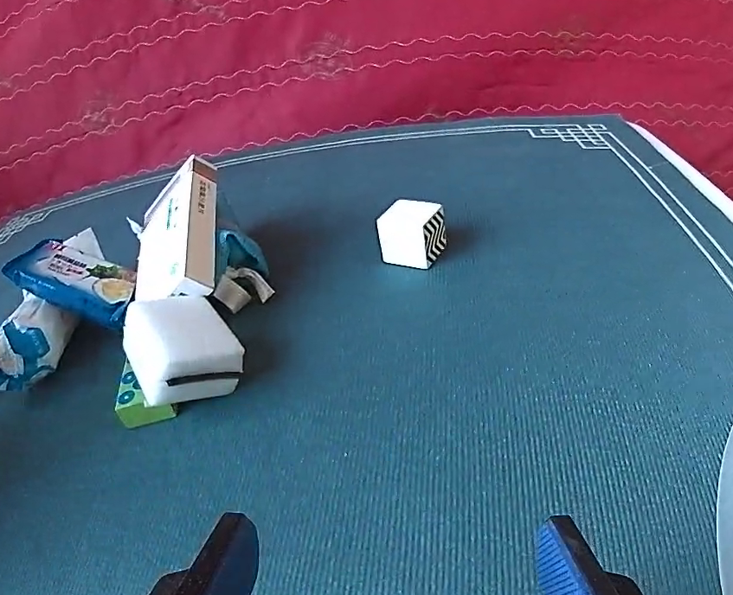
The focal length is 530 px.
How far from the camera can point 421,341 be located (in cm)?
26.6

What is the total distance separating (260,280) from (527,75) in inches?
19.69

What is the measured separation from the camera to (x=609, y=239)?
0.32 meters

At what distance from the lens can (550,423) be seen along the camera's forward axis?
0.686 ft

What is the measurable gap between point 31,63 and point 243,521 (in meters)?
0.77

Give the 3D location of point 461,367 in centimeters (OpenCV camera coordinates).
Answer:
(4.4, 3.3, 24.5)

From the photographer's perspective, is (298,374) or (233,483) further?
(298,374)

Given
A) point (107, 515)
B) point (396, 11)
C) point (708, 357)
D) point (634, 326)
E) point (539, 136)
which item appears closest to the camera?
point (107, 515)

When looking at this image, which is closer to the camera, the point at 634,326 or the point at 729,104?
the point at 634,326

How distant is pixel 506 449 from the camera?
0.665 ft

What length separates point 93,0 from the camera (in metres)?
0.57

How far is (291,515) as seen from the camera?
0.19 meters

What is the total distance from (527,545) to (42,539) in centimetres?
21.1

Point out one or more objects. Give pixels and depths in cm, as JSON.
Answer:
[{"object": "white cube", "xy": [410, 233], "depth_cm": 30.9}, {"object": "teal counter", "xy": [392, 446], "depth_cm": 21.4}]

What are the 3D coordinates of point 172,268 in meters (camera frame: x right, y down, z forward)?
(-0.104, -0.018, 0.274)

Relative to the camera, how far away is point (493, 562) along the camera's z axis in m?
0.16

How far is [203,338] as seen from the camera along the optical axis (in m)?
0.24

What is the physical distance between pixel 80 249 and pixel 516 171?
340 mm
